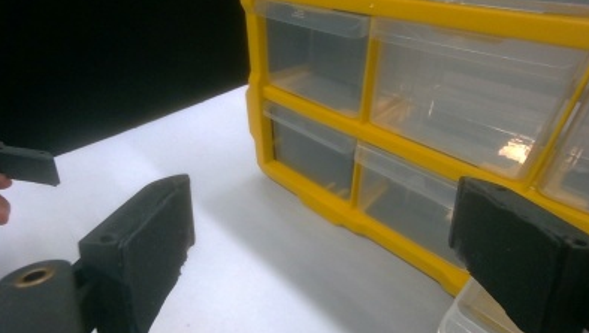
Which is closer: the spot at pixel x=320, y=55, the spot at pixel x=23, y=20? spot at pixel x=320, y=55
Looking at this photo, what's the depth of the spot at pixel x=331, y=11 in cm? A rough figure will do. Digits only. 24
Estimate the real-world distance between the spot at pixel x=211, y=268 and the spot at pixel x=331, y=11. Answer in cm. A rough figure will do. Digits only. 24
